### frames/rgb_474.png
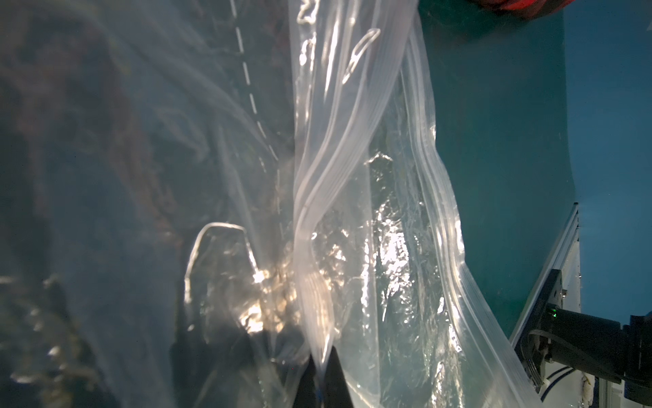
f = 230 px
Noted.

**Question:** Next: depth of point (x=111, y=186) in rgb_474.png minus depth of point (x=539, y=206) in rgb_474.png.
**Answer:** approx. -231 millimeters

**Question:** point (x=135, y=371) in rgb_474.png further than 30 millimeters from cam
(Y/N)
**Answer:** Y

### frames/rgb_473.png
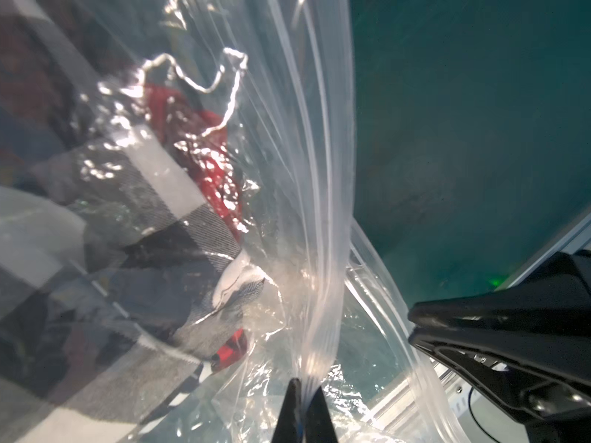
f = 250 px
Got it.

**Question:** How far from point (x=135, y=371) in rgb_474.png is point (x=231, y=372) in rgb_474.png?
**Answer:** approx. 30 millimeters

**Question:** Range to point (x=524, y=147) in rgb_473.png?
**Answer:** approx. 275 millimeters

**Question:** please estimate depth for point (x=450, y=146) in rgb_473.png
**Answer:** approx. 238 millimeters

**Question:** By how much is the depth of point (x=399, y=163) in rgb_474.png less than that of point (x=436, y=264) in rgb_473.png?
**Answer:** 151 millimeters

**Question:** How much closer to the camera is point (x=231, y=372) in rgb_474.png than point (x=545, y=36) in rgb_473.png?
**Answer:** 163 millimeters

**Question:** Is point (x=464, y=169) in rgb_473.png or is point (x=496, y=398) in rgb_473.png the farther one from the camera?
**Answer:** point (x=464, y=169) in rgb_473.png

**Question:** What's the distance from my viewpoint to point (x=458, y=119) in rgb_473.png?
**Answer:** approx. 234 millimeters

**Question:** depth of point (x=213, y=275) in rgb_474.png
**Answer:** approx. 78 millimeters

